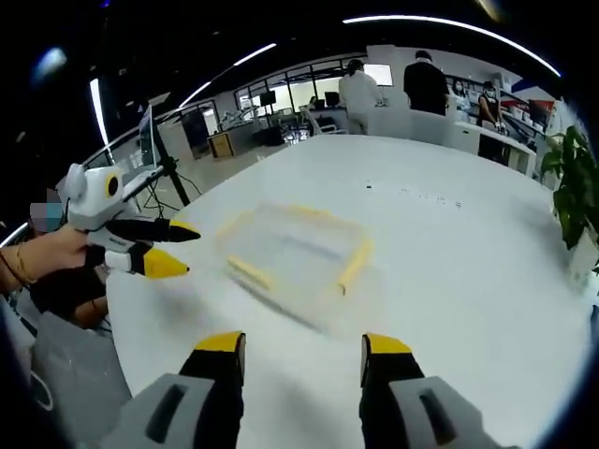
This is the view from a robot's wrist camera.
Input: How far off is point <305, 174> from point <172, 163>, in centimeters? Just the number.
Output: 62.4
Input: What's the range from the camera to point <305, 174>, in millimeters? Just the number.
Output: 533
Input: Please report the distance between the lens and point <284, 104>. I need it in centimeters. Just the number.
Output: 426.3
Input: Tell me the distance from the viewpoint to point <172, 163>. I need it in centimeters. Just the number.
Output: 69.5
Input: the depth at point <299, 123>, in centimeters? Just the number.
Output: 410.0
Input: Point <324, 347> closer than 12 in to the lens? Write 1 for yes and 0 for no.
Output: 1
